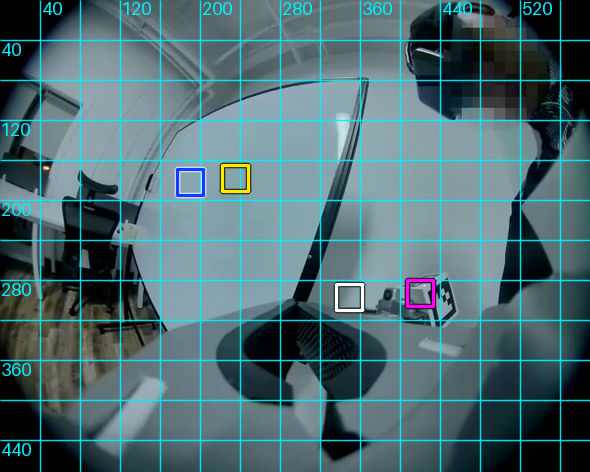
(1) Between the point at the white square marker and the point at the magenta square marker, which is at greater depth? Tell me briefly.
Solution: It would be the point at the white square marker.
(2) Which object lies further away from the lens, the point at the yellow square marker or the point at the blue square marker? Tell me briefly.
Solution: The point at the blue square marker is deeper.
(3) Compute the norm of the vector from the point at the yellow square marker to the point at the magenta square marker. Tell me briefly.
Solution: Around 42.1 centimetres, point to point.
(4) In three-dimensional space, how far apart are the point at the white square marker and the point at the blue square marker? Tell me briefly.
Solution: About 74.1 centimetres apart.
